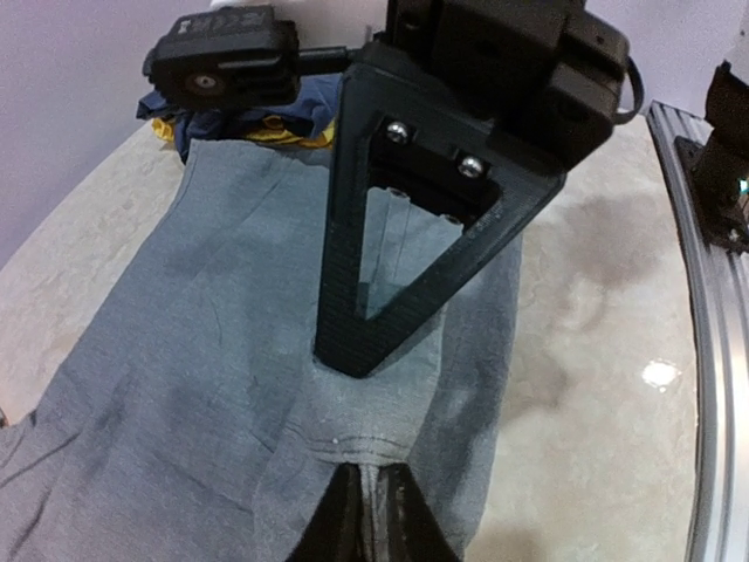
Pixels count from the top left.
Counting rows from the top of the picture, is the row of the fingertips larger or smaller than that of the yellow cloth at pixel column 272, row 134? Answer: larger
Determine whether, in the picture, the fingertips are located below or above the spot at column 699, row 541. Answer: above
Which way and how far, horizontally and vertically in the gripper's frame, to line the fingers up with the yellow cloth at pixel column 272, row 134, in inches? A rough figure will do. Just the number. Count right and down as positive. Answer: -4, -2
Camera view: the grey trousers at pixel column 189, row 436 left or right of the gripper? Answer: left
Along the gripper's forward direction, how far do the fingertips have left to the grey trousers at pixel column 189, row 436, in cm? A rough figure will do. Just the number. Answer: 9
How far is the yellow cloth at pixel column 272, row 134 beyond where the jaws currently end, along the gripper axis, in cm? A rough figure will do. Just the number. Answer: 35
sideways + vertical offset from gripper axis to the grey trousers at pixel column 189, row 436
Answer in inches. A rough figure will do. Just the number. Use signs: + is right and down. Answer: -5, 4
